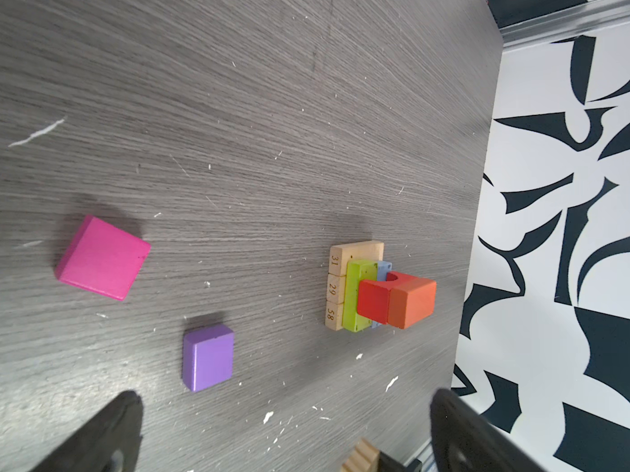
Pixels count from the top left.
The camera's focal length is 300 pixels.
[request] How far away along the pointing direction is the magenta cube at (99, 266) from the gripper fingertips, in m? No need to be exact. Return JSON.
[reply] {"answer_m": 0.06}
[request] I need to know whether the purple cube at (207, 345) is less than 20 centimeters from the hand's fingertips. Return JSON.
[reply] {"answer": true}
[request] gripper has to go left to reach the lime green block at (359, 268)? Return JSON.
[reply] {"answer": false}
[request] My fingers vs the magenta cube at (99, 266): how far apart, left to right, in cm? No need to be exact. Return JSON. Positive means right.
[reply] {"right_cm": -8}
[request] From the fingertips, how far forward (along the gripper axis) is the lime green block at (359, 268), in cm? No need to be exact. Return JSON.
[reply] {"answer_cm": 17}
